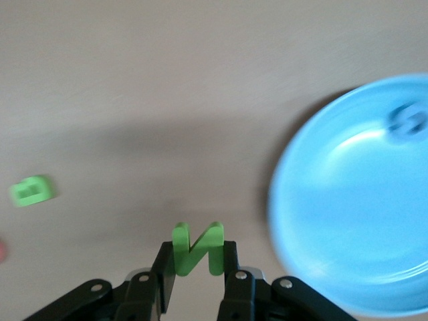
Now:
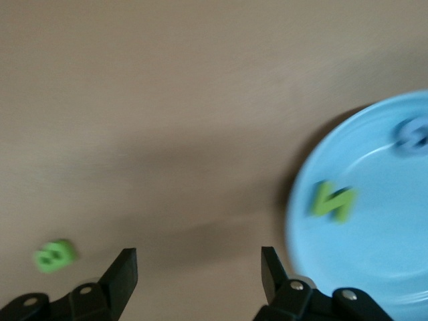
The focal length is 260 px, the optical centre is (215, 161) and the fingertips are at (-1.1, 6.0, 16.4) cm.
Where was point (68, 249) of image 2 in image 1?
[47, 185]
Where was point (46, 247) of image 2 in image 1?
[25, 181]
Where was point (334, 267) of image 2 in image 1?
[309, 243]
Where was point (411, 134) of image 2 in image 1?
[407, 119]
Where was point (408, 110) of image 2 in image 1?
[408, 94]
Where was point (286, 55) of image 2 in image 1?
[298, 23]
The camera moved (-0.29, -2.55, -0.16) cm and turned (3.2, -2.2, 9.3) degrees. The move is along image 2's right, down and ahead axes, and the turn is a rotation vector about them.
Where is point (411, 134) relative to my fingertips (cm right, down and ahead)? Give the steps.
In image 1: (407, 119)
Lens distortion: small
With the camera's turn undone = (407, 119) rotated by (-3.2, 2.2, -9.3) degrees = (412, 101)
Shift in y = 101 - 134 = -33 px
Pixels from centre = 101 - 161 = -60 px
Depth = (focal length × move down - pixels from centre × move ahead) / shift = (260 × (-2.55) - (-60) × (-0.16)) / (-33) = (-663 - 9.6) / (-33) = -672.6 / (-33) = 20.4 cm
Right of the camera ≈ 15.6 cm
Down from the camera ≈ -2.2 cm
Offset = (right, down, depth) - fingertips = (15.6, -2.2, 20.4) - (-1.1, 6.0, 16.4) = (16.7, -8.2, 4.0) cm
Is that point where the fingertips would close? no
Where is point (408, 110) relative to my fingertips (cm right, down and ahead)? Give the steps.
In image 1: (408, 94)
Lens distortion: small
With the camera's turn undone = (408, 94) rotated by (-3.2, 2.2, -9.3) degrees = (408, 76)
Shift in y = 76 - 110 = -34 px
Pixels from centre = 76 - 161 = -85 px
Depth = (focal length × move down - pixels from centre × move ahead) / shift = (260 × (-2.55) - (-85) × (-0.16)) / (-34) = (-663 - 13.6) / (-34) = -676.6 / (-34) = 19.9 cm
Right of the camera ≈ 15.0 cm
Down from the camera ≈ -4.0 cm
Offset = (right, down, depth) - fingertips = (15.0, -4.0, 19.9) - (-1.1, 6.0, 16.4) = (16.1, -10.0, 3.5) cm
Is that point where the fingertips would close? no
